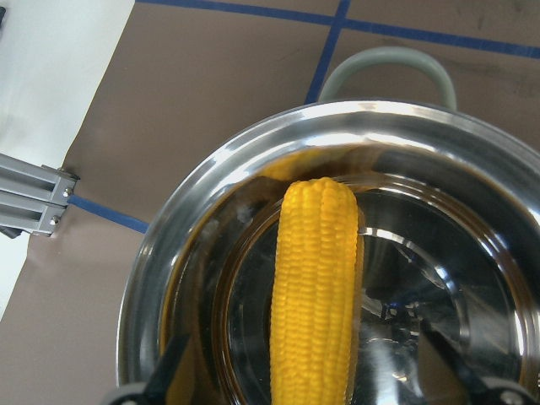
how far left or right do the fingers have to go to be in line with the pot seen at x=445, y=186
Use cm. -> Right 8.5 cm
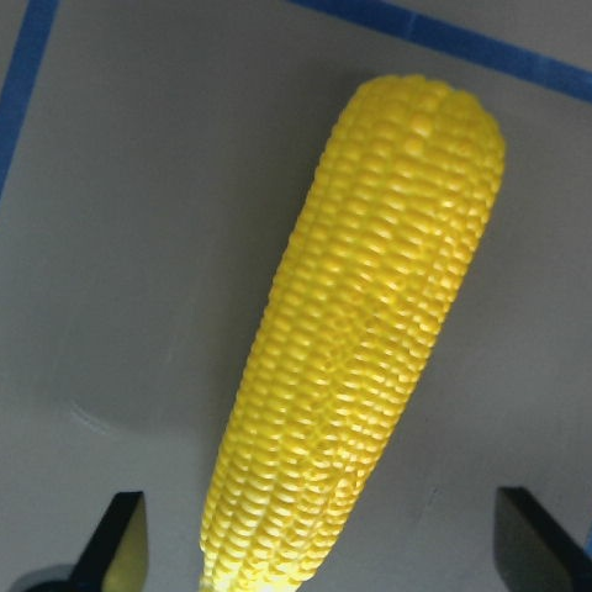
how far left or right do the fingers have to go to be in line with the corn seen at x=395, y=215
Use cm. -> Right 2.0 cm
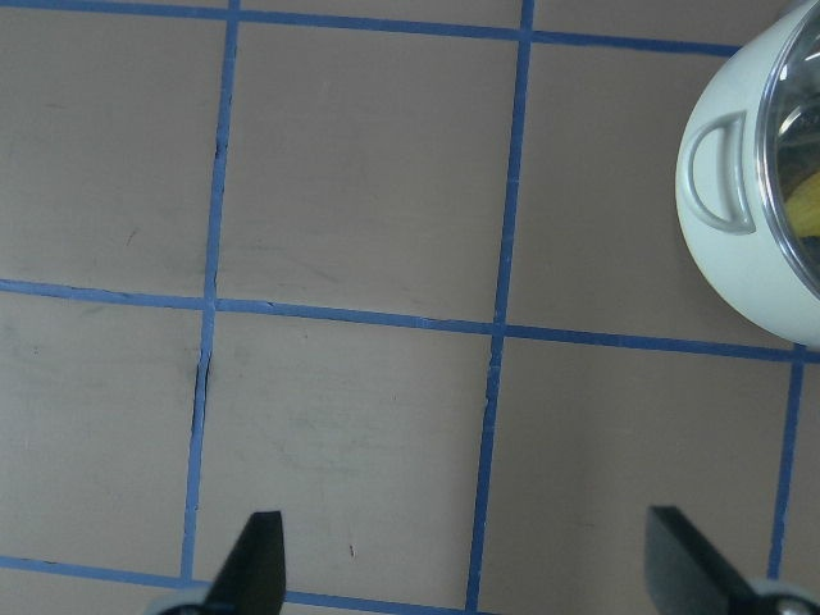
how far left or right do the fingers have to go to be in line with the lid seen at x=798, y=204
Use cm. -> Right 24.3 cm
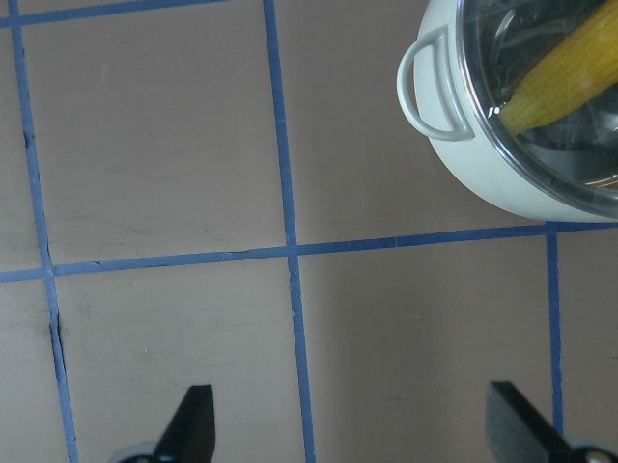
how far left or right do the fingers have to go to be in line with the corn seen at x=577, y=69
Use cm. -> Right 18.0 cm
